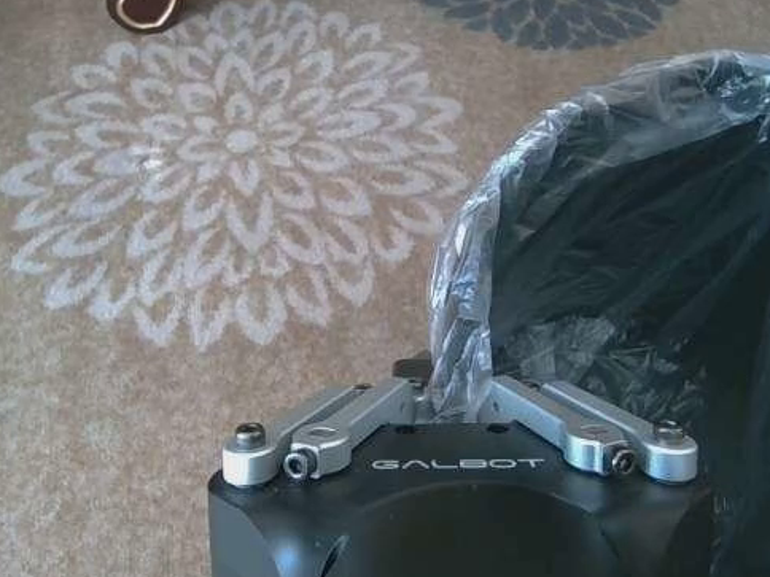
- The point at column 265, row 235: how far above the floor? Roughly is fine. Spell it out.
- zero millimetres
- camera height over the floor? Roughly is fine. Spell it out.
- four hundred eighty-five millimetres
